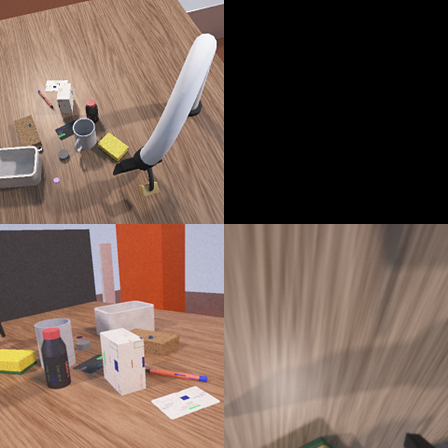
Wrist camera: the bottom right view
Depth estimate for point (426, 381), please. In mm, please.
160
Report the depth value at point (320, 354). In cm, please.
10.6
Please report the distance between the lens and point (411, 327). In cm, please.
12.2
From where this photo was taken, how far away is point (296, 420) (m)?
0.129
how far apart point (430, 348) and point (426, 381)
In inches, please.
1.4
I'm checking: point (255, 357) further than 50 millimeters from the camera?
Yes.
